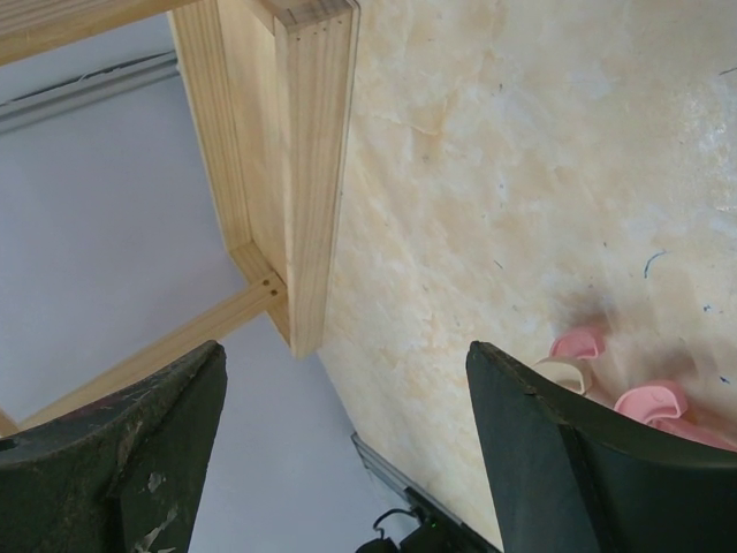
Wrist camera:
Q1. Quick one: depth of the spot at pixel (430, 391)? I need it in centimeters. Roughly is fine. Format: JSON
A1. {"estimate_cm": 51}

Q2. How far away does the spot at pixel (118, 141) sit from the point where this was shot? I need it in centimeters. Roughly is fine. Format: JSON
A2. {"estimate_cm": 78}

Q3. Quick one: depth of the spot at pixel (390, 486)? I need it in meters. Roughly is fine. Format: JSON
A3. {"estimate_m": 0.86}

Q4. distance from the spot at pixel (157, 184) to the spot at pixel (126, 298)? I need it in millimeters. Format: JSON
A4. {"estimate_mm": 191}

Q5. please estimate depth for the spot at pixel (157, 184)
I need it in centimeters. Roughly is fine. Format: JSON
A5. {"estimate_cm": 80}

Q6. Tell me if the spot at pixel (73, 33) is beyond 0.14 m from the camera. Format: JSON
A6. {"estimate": true}

